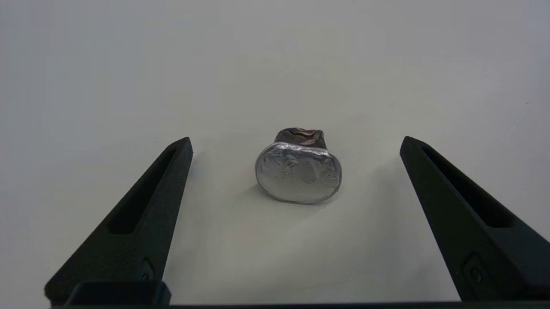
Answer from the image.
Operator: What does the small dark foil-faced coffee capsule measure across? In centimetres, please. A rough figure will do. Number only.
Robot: 3
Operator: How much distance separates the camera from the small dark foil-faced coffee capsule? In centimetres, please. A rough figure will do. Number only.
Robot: 11
